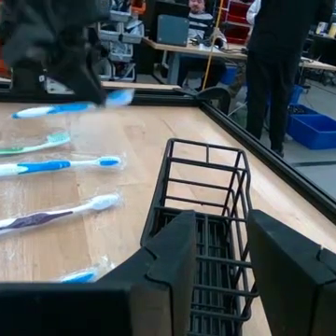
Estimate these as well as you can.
Advance the TCP 0.44 metres along its approach direction: would it remain short of the basket at (x=204, y=215)? (Y/N) N
